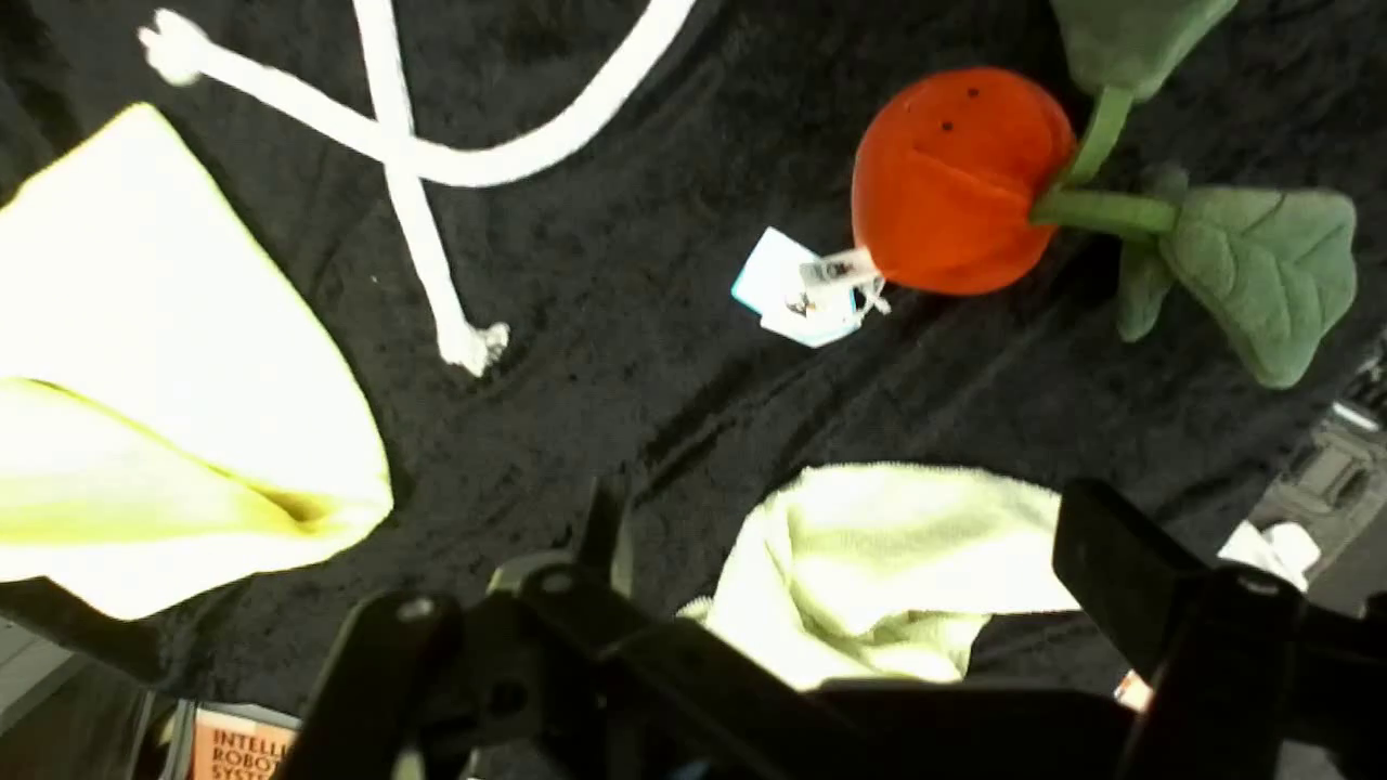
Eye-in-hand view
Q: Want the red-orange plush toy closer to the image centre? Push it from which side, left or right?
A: right
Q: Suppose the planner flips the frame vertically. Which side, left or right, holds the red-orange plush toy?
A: right
